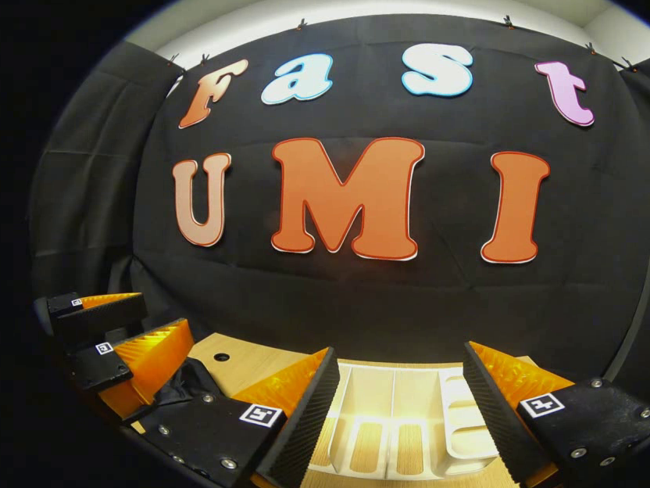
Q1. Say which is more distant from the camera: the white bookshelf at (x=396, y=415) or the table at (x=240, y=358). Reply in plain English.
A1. The table is further away.

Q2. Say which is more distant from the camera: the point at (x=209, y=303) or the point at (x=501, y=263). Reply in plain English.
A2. The point at (x=209, y=303) is further away.

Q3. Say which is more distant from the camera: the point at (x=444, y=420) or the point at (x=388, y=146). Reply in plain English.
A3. The point at (x=388, y=146) is further away.

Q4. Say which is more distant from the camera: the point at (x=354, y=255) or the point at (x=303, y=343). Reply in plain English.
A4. The point at (x=303, y=343) is further away.

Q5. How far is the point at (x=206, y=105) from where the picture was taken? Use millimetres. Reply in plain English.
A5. Estimated at 664 millimeters.

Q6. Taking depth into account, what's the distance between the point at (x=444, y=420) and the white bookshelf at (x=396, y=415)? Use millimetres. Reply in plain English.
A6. Just about 190 millimeters.

